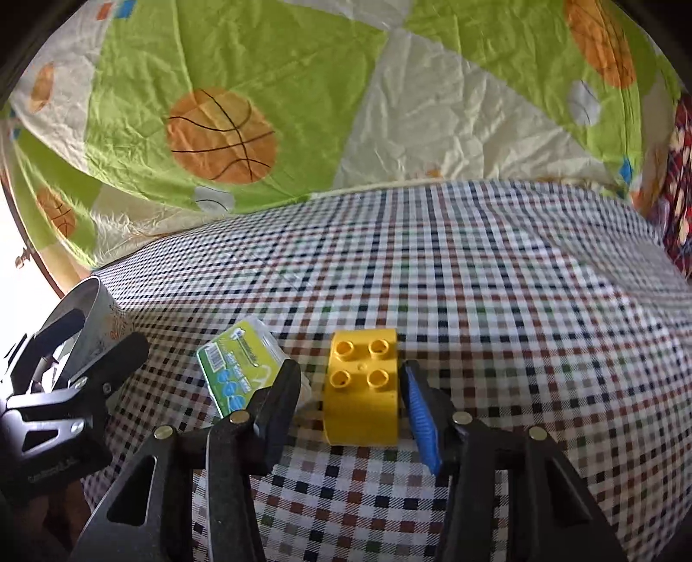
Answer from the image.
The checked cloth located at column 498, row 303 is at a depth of 7 inches.
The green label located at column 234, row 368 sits 6 inches from the camera.
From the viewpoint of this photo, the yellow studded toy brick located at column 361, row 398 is 4 inches away.
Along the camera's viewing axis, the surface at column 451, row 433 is 3 inches out.
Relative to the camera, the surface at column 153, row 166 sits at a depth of 11 inches.
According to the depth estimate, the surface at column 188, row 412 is 6 inches from the camera.
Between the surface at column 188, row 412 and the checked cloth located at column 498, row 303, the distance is 9 inches.
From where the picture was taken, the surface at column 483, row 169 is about 11 inches away.
